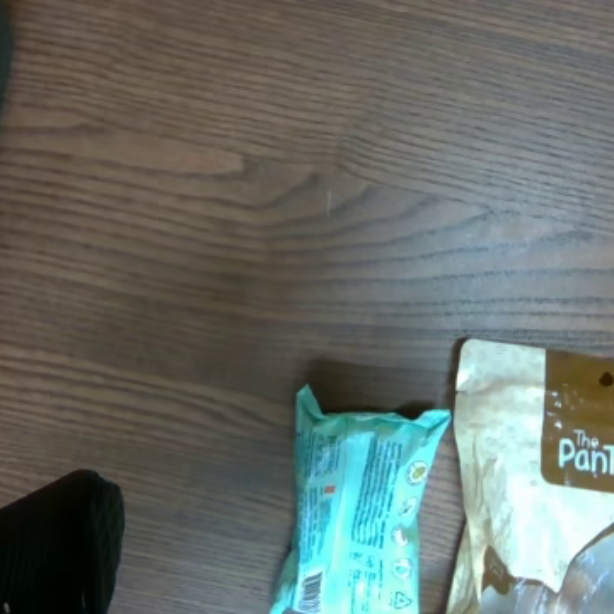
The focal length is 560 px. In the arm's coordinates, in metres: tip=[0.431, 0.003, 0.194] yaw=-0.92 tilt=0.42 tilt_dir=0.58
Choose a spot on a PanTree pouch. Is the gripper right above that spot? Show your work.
PanTree pouch: at (584, 427)
Spot straight below the gripper: (364, 357)
Gap right in the image ≈ 0.110 m
Gap up in the image ≈ -0.031 m
Image right, in the arm's axes = (cos(yaw), sin(yaw)) = (cos(-0.92), sin(-0.92)) = (0.606, -0.796)
Image up, in the arm's axes = (-sin(yaw), cos(yaw)) = (0.796, 0.606)
Move = gap right × image right + gap up × image up = 0.110 × (0.606, -0.796) + (-0.031) × (0.796, 0.606) = (0.042, -0.106) m
Goal = tip + move = (0.431, 0.003) + (0.042, -0.106) = (0.473, -0.103) m
Distance to move = √(0.042² + (-0.106)²) = 0.114 m
Lined up (within 0.02 m)? 0.114 ≥ 0.02, so no
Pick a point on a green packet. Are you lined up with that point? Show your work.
Green packet: at (364, 452)
Spot straight below the gripper: (364, 357)
Gap right in the image ≈ 0.001 m
Gap up in the image ≈ -0.042 m
Image right, in the arm's axes = (cos(yaw), sin(yaw)) = (cos(-0.92), sin(-0.92)) = (0.606, -0.796)
Image up, in the arm's axes = (-sin(yaw), cos(yaw)) = (0.796, 0.606)
Move = gap right × image right + gap up × image up = 0.001 × (0.606, -0.796) + (-0.042) × (0.796, 0.606) = (-0.033, -0.026) m
Goal = tip + move = (0.431, 0.003) + (-0.033, -0.026) = (0.398, -0.023) m
Distance to move = √((-0.033)² + (-0.026)²) = 0.042 m
Lined up (within 0.02 m)? 0.042 ≥ 0.02, so no
